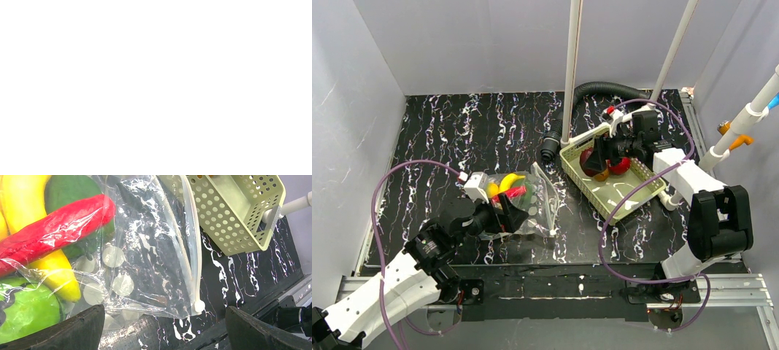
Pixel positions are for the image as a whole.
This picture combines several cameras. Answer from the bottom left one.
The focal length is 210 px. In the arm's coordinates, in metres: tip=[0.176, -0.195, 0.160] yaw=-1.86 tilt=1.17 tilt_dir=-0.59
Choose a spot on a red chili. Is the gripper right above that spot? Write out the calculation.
Red chili: at (41, 232)
Going straight down, the gripper lands at: (100, 317)
Error right in the image ≈ -0.079 m
Error up in the image ≈ 0.063 m
Image right, in the arm's axes = (cos(yaw), sin(yaw)) = (cos(-1.86), sin(-1.86)) = (-0.285, -0.958)
Image up, in the arm's axes = (-sin(yaw), cos(yaw)) = (0.958, -0.285)
Move = error right × image right + error up × image up = -0.079 × (-0.285, -0.958) + 0.063 × (0.958, -0.285) = (0.083, 0.058) m
Target = tip + move = (0.176, -0.195) + (0.083, 0.058) = (0.259, -0.137) m
Length of the move = √(0.083² + 0.058²) = 0.101 m
Lined up (within 0.02 m)? 0.101 ≥ 0.02, so no
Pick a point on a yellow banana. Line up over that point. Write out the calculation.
Yellow banana: at (22, 198)
Going straight down, the gripper lands at: (100, 317)
Error right in the image ≈ -0.097 m
Error up in the image ≈ 0.096 m
Image right, in the arm's axes = (cos(yaw), sin(yaw)) = (cos(-1.86), sin(-1.86)) = (-0.285, -0.958)
Image up, in the arm's axes = (-sin(yaw), cos(yaw)) = (0.958, -0.285)
Move = error right × image right + error up × image up = -0.097 × (-0.285, -0.958) + 0.096 × (0.958, -0.285) = (0.120, 0.066) m
Target = tip + move = (0.176, -0.195) + (0.120, 0.066) = (0.296, -0.129) m
Length of the move = √(0.120² + 0.066²) = 0.137 m
Lined up already (within 0.02 m)? 0.137 ≥ 0.02, so no
